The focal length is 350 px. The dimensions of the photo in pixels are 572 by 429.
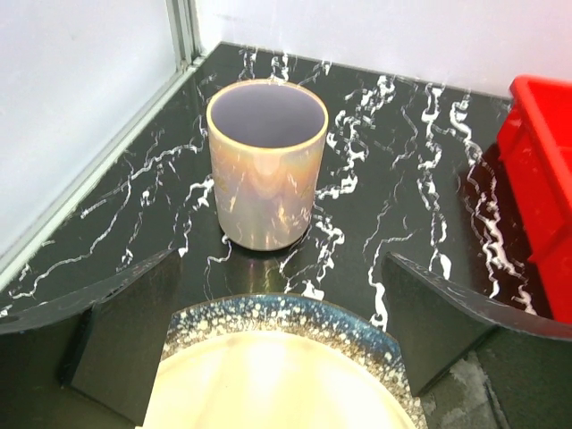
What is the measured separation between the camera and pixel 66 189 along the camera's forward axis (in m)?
0.40

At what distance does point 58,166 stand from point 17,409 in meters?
0.39

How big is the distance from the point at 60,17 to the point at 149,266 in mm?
351

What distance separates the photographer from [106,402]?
89 millimetres

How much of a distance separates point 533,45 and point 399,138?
9.22 inches

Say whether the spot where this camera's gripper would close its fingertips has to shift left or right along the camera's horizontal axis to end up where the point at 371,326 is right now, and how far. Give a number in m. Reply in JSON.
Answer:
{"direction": "right", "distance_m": 0.062}

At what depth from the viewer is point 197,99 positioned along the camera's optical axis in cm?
45.2

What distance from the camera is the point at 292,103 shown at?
0.27 meters

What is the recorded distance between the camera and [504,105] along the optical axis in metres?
0.50

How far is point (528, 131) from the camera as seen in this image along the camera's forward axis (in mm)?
348

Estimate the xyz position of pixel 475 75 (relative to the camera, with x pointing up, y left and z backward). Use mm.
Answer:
(211, -278, -511)

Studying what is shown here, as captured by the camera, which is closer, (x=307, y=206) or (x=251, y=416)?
(x=251, y=416)

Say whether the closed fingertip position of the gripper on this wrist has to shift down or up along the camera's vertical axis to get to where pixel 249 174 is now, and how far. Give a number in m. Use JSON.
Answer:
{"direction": "up", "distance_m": 0.049}

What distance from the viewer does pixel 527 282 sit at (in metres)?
0.31

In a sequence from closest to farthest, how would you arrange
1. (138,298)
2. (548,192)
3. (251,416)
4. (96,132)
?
(138,298) → (251,416) → (548,192) → (96,132)

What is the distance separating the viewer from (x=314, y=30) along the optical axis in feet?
1.70

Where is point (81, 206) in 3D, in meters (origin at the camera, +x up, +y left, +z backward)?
(0.010, 0.193, -0.325)

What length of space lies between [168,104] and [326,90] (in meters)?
0.21

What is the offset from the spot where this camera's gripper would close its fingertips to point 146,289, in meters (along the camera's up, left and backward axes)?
(-0.004, 0.044, 0.036)

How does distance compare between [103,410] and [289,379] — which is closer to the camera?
[103,410]

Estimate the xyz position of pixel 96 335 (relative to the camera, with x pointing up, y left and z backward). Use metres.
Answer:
(-0.028, 0.046, -0.083)

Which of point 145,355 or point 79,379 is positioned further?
point 145,355

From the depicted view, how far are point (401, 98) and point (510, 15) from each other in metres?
0.16

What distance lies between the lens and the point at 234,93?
26.3 cm

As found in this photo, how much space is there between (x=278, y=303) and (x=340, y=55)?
0.43m

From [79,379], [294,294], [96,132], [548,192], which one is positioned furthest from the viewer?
[96,132]

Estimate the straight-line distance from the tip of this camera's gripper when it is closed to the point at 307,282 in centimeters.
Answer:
14.9
